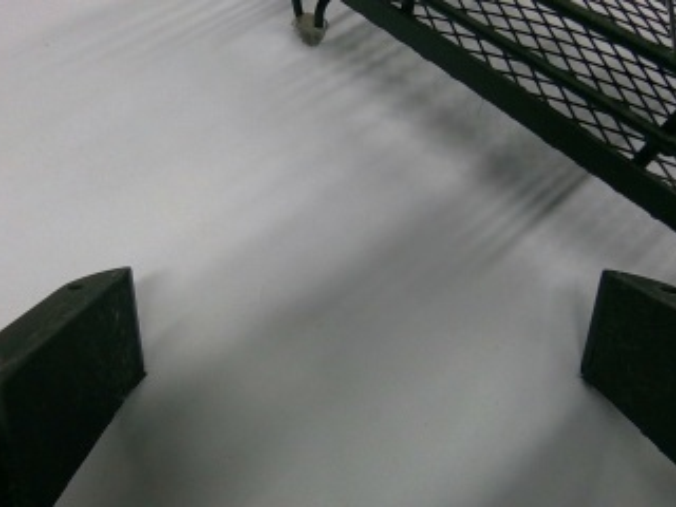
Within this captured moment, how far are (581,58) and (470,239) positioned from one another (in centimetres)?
7.4

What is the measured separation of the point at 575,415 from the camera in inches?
3.97

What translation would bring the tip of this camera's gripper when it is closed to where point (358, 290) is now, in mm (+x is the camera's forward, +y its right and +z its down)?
(1, -1, 2)

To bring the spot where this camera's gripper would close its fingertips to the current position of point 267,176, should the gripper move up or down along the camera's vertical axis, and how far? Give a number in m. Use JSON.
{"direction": "up", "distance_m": 0.029}

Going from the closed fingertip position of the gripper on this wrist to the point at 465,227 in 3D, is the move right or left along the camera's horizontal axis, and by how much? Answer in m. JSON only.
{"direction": "right", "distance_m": 0.029}

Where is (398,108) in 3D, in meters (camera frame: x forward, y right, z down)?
(0.143, 0.019, -0.045)

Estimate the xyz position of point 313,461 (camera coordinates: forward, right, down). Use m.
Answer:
(0.096, -0.005, 0.044)

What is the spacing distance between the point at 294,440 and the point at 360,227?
0.056 meters

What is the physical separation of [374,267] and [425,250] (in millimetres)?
14

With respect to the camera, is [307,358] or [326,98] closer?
[307,358]

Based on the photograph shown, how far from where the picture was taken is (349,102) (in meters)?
0.144

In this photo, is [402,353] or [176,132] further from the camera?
[176,132]

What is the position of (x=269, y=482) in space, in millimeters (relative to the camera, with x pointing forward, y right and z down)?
(94, -14, 48)

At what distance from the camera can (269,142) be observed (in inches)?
5.33

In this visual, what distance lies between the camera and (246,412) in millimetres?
101

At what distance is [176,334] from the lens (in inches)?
4.28

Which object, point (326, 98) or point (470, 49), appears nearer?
point (470, 49)

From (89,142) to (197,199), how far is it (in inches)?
1.60

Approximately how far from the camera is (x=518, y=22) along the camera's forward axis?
0.145m

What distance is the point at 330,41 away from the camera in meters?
0.157

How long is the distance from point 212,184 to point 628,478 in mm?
120

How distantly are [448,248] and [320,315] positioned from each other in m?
0.038

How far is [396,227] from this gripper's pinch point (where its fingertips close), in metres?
0.020

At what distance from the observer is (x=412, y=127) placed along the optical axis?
140 millimetres

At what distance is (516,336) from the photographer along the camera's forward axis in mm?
109
